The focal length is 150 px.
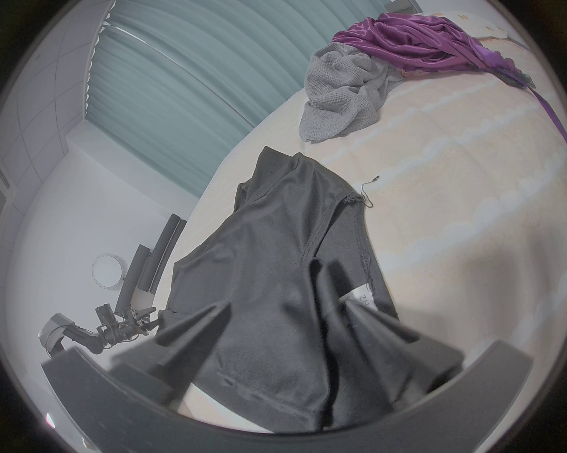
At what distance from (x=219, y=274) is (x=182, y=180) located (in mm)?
2448

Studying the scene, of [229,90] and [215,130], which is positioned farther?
[215,130]

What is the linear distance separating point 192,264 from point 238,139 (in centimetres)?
153.8

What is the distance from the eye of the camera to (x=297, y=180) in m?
0.205

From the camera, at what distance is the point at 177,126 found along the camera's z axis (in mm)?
1321

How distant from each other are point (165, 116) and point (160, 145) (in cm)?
46.0

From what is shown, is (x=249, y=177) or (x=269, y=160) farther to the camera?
(x=249, y=177)

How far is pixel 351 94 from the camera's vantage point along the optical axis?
0.153 m

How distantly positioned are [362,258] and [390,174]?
0.086 m

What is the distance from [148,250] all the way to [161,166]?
123.7 centimetres

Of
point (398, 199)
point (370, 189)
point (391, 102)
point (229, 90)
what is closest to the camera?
point (398, 199)

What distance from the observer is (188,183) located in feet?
6.943

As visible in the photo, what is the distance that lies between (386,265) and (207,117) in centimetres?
183.4

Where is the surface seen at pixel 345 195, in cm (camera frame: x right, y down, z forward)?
(5.8, -2.8, 13.3)

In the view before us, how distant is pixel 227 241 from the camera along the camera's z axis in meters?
0.281

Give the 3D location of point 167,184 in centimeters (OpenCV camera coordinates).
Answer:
(-180.4, -65.9, 199.9)

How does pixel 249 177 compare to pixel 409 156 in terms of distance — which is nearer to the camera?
pixel 409 156

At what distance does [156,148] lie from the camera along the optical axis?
1541 millimetres

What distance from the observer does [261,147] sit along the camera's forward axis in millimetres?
499

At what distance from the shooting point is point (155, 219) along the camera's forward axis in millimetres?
1836

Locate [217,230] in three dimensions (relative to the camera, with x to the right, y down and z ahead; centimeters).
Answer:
(-14.6, 0.8, 32.6)

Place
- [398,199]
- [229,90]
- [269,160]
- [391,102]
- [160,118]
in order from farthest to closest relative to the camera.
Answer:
1. [160,118]
2. [229,90]
3. [269,160]
4. [391,102]
5. [398,199]

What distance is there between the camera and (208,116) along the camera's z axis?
1.253 m
